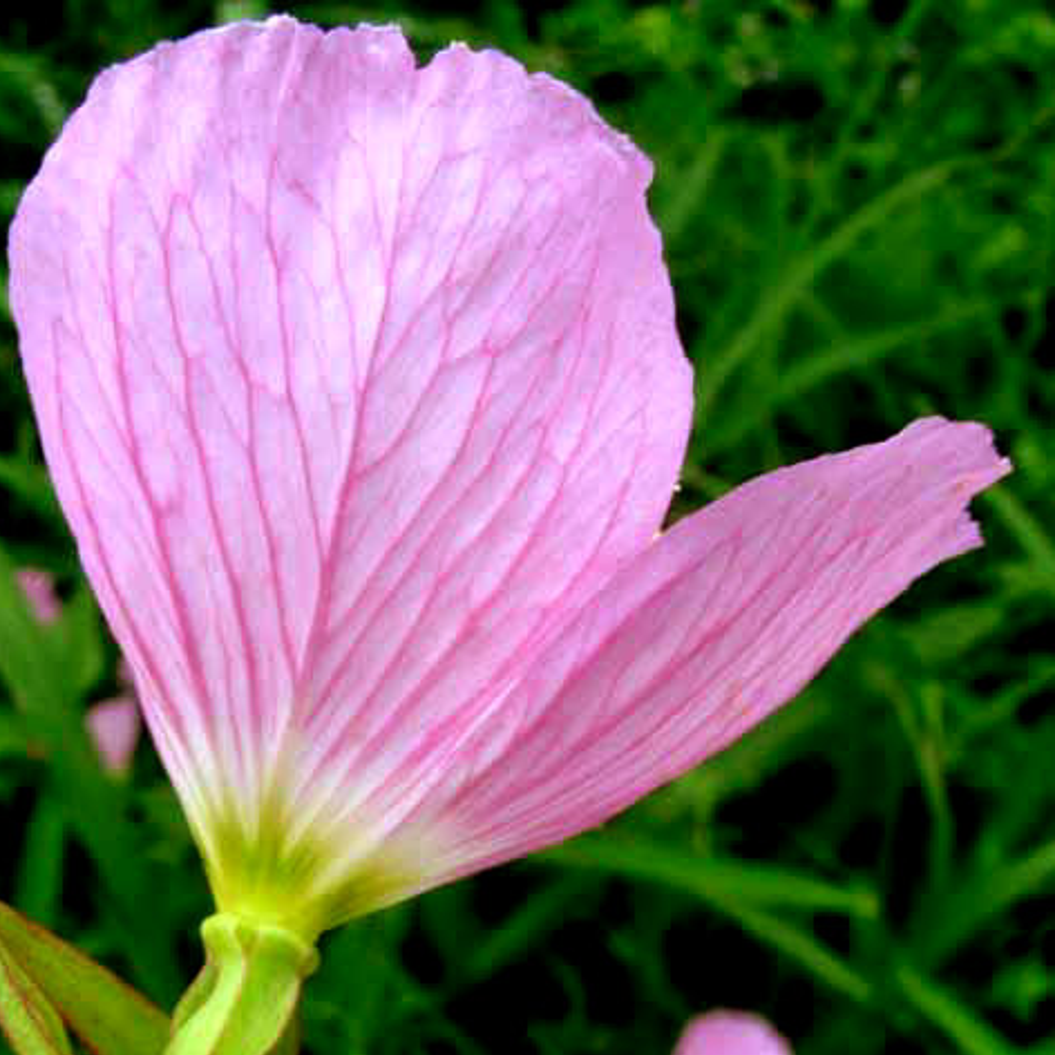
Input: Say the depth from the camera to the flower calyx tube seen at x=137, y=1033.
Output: 10.5cm
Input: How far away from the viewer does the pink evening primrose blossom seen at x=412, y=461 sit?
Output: 10.8cm
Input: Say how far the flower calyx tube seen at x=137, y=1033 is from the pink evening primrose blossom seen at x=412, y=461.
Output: 2.5cm
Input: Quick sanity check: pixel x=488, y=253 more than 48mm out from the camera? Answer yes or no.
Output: Yes
